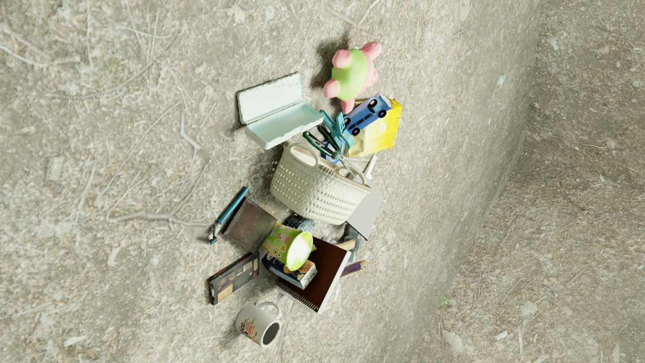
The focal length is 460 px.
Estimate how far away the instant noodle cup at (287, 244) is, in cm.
110.8
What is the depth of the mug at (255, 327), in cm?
116.5
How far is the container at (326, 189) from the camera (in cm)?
110.0
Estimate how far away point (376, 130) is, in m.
1.31
